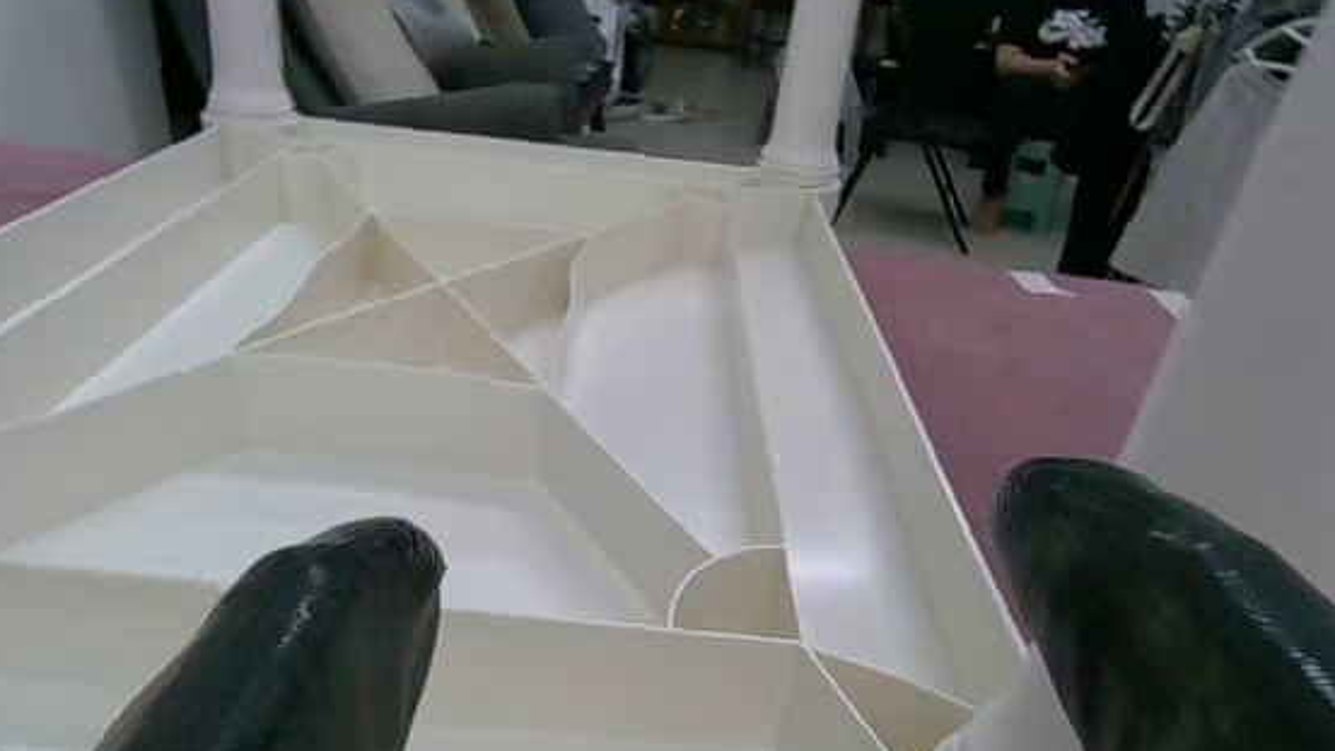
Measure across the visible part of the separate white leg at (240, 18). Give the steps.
Actual size ≈ 3.5 cm
Edge pixels: (209, 19), (279, 18)
Size in pixels = √((279 - 209)² + (19 - 18)²) = 70 px
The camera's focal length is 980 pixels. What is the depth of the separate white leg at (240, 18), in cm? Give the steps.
Depth = focal length · actual size / size in pixels = 980 · 3.5 / 70 = 49.0 cm
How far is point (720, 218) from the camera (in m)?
0.492
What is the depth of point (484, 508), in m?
0.277
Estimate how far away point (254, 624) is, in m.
0.071
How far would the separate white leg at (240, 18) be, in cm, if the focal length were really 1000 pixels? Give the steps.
Depth = focal length · actual size / size in pixels = 1000 · 3.5 / 70 = 50.0 cm
